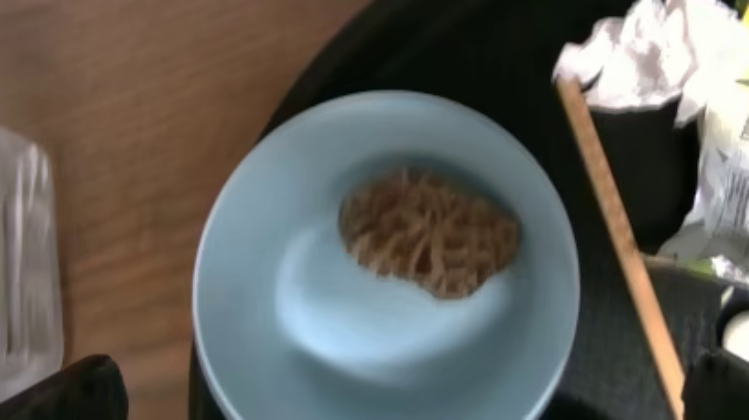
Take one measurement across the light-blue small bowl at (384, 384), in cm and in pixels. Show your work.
Real size ≈ 12.2 cm
Opposite edges: (193, 295), (579, 295)
Apparent size = 579 - 193 = 386 px
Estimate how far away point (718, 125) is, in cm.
19.8
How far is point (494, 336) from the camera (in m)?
0.217
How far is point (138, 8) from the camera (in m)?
0.289
